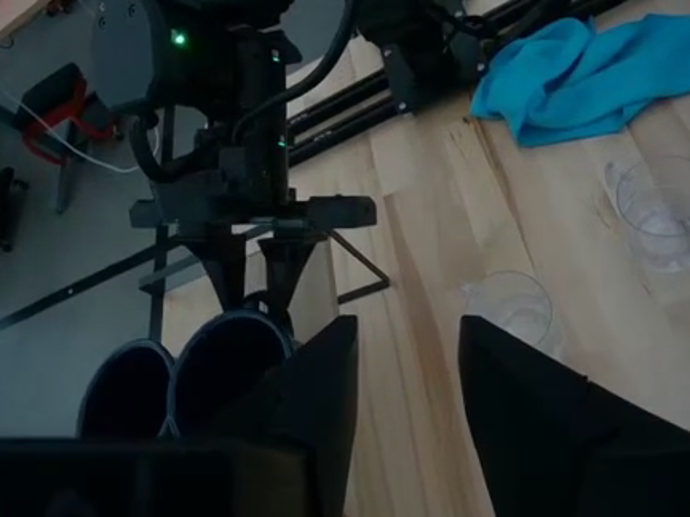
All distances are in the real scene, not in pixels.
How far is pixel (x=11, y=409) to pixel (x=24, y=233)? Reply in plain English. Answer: The 3D distance between pixel (x=11, y=409) and pixel (x=24, y=233) comes to 1073 mm.
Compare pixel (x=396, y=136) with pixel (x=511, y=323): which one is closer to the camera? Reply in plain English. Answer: Checking pixel (x=396, y=136) against pixel (x=511, y=323), the one with less depth is pixel (x=511, y=323).
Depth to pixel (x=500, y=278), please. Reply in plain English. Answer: The estimated depth of pixel (x=500, y=278) from the camera is 533 mm.
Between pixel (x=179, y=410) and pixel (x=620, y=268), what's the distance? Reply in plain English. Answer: The 3D distance between pixel (x=179, y=410) and pixel (x=620, y=268) comes to 402 mm.
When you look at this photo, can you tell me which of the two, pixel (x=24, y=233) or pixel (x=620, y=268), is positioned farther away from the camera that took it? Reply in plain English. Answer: Of pixel (x=24, y=233) and pixel (x=620, y=268), the one with the larger depth is pixel (x=24, y=233).
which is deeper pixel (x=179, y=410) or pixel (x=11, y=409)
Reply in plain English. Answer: Of the two, pixel (x=179, y=410) and pixel (x=11, y=409), the farther is pixel (x=11, y=409).
